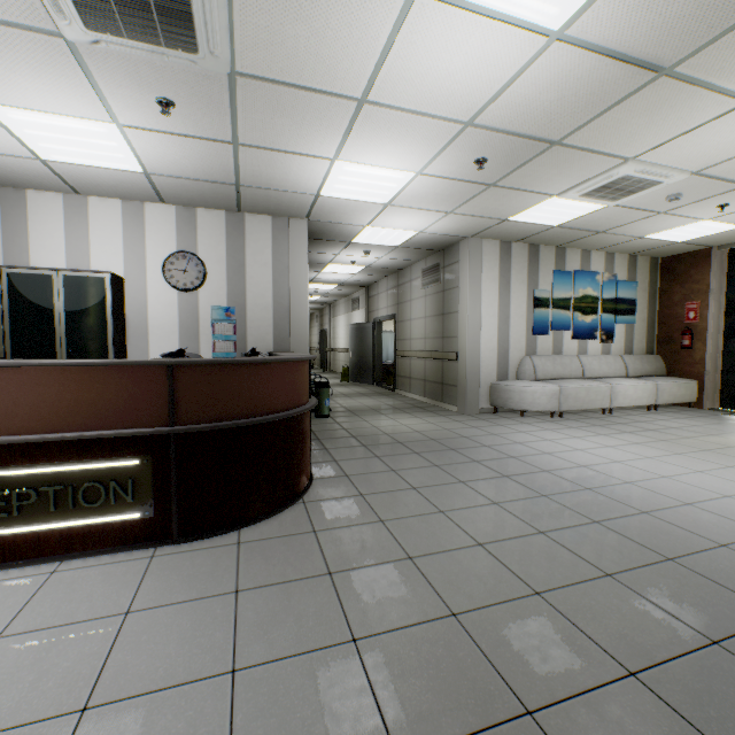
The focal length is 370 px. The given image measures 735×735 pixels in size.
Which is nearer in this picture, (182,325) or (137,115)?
(137,115)

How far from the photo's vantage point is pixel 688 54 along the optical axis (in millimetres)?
2533

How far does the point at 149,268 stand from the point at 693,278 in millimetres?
10256

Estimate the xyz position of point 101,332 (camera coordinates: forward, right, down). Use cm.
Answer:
(461, -333, -44)

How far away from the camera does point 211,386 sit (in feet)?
8.01

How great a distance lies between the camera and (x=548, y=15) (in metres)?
2.22

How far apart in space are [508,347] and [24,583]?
23.4 feet

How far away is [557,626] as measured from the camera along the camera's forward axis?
1.70 meters

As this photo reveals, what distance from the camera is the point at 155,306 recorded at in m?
5.27

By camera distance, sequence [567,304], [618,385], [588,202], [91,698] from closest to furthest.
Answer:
[91,698] → [588,202] → [618,385] → [567,304]

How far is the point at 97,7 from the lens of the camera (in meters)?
2.11

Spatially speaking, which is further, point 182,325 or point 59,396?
point 182,325

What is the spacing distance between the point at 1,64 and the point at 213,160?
5.39 ft

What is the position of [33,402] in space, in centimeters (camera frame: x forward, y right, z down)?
(212, -192, 20)

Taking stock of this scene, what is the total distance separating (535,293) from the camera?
23.9ft

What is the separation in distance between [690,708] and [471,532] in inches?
51.9

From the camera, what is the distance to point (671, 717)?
1287 millimetres

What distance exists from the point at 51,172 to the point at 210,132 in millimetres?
2342

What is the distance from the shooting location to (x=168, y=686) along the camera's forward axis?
1401 mm

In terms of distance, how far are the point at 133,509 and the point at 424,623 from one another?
6.06 ft

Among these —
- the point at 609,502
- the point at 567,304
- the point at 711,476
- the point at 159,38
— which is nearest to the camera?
the point at 159,38

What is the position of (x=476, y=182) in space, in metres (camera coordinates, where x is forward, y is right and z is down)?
(4.51, 1.33, -2.28)

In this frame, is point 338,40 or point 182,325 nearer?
point 338,40
